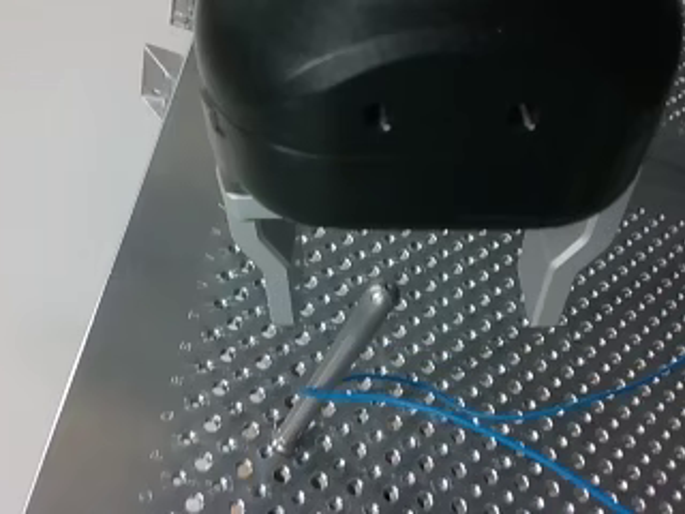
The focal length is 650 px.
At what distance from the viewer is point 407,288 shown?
425 millimetres

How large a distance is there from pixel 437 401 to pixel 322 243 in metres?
0.125

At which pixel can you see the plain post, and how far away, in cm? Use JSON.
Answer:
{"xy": [335, 358], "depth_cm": 26.1}

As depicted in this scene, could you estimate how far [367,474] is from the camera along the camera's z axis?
349mm

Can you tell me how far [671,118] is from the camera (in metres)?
0.633

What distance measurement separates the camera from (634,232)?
525mm

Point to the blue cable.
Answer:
(504, 416)

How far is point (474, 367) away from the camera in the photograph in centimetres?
40.8

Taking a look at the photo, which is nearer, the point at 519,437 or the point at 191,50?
the point at 519,437

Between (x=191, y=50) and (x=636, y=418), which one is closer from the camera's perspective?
(x=636, y=418)

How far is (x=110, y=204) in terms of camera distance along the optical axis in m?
0.423

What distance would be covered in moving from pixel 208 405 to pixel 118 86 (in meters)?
0.260

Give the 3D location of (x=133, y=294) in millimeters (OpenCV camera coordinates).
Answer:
(-116, 21, 367)

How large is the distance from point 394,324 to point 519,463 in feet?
0.363

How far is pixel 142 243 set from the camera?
386mm

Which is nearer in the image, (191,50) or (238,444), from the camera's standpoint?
(238,444)

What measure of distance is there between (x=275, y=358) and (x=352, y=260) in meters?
0.090

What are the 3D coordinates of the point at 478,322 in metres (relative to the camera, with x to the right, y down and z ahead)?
(0.090, 0.043, 0.427)

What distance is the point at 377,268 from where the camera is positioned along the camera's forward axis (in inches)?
16.82
